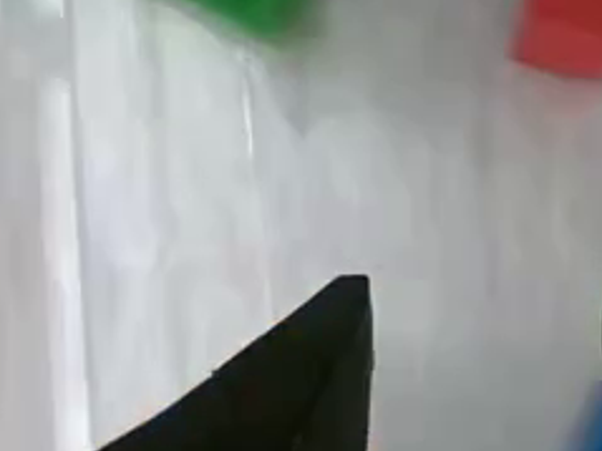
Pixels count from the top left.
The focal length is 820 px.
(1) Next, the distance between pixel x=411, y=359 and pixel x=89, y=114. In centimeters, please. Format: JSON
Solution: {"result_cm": 12.0}
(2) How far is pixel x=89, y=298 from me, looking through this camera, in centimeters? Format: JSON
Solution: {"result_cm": 24.2}
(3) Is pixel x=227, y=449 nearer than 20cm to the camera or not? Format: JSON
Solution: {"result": true}
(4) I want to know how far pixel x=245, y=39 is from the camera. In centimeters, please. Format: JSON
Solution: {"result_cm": 25.3}
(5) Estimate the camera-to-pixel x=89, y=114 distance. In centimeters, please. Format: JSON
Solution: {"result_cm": 25.2}
